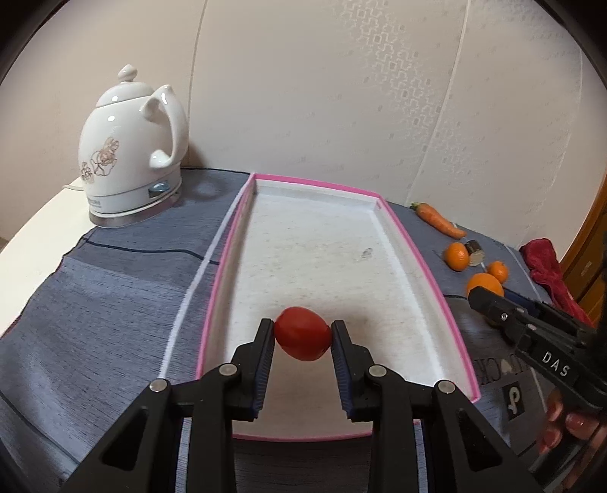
[request] Suppose a light puff of air blows the carrot slightly toward the camera's left. Do the carrot and the red tomato at 304,336 end up further apart or closer together?
[reply] closer together
[request] Which is horizontally closer to the image's right edge, the carrot or the red tomato at 304,336?
[reply] the carrot
[request] If a sensor reports each object's distance from the lens in meters, which reading would be lower, the carrot or the red tomato at 304,336?
[reply] the red tomato
